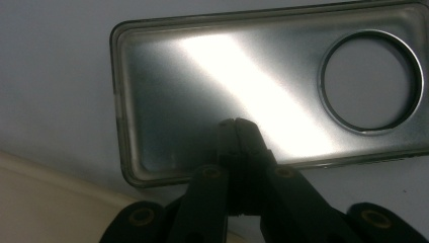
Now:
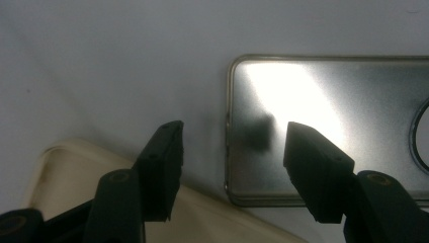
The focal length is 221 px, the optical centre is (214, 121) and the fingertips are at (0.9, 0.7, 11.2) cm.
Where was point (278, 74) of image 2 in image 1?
[172, 42]
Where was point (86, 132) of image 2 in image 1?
out of view
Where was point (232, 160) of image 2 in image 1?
[125, 133]
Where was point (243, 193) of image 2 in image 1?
[146, 173]
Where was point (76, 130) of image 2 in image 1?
out of view
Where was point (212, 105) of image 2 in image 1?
[105, 85]
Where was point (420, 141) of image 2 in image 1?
[330, 94]
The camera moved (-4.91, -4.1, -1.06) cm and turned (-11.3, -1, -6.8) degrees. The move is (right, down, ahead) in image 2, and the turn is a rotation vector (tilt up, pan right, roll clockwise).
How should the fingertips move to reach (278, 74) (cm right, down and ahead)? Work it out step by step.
Same point in image 1: (172, 42)
Lens distortion: small
Corrected for the turn = (172, 42) rotated by (11.3, 1, 6.8) degrees = (185, -16)
Disparity in x = 185 - 278 = -93 px
Pixels from centre = 185 - 214 = -29 px
Depth = (focal length · move right - pixels from centre · move ahead) / disparity = (221 · (-4.91) - (-29) · (-1.06)) / (-93) = (-1085.11 - 30.74) / (-93) = -1115.85 / (-93) = 12.0 cm
Right of the camera = (x - centre x) · depth / focal length = (278 - 214) · 12.0 / 221 = 3.5 cm
Down from the camera = (y - centre y) · depth / focal length = (74 - 121) · 12.0 / 221 = -2.6 cm
From the fingertips = (right, down, depth) - fingertips = (3.5, -2.6, 12.0) - (0.9, 0.7, 11.2) = (2.6, -3.3, 0.8) cm
If I closed now, would that point be between the fingertips? no
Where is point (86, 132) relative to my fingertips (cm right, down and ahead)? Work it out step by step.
Same point in image 1: out of view, so can't triangulate
Estimated depth ≈ 12.1 cm
Right of the camera = (x - centre x) · depth / focal length = (86 - 214) · 12.1 / 221 = -7.0 cm
Down from the camera = (y - centre y) · depth / focal length = (132 - 121) · 12.1 / 221 = 0.6 cm
From the fingertips = (right, down, depth) - fingertips = (-7.0, 0.6, 12.1) - (0.9, 0.7, 11.2) = (-7.9, -0.1, 0.9) cm
If I closed now, would that point be between the fingertips? no
